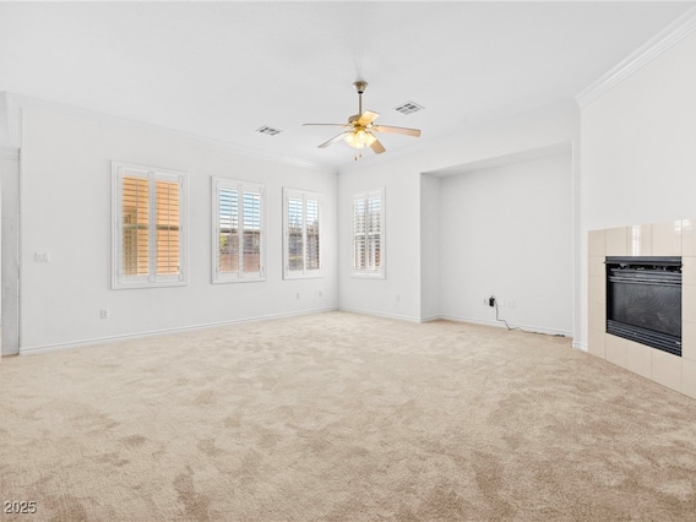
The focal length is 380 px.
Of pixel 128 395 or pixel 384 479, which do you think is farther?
pixel 128 395

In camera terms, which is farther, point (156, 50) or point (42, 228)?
point (42, 228)

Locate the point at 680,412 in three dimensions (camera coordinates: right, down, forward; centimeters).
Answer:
(241, 109, 266)

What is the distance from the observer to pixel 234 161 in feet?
21.1

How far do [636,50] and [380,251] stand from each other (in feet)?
15.1

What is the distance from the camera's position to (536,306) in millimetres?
5544

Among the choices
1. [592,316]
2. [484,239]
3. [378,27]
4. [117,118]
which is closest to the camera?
[378,27]

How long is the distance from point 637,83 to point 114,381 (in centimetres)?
567

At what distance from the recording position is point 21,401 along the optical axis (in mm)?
3128

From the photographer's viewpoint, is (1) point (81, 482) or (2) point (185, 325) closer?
(1) point (81, 482)

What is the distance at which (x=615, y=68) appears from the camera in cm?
367

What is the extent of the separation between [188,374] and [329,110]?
3509 millimetres

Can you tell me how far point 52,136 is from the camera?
15.5 ft

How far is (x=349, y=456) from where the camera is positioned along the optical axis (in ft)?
7.08

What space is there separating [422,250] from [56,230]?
16.9 feet

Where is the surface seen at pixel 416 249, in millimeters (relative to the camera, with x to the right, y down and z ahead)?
(1190, -201, 6513)

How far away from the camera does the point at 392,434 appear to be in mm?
2408

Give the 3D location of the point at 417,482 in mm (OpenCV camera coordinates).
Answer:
(352, 1113, 1891)

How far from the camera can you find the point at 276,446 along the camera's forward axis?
2290 mm

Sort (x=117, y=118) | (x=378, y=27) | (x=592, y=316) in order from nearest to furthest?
(x=378, y=27)
(x=592, y=316)
(x=117, y=118)

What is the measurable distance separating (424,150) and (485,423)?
484cm

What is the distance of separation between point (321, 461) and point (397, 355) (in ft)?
7.61

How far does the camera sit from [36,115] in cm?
463
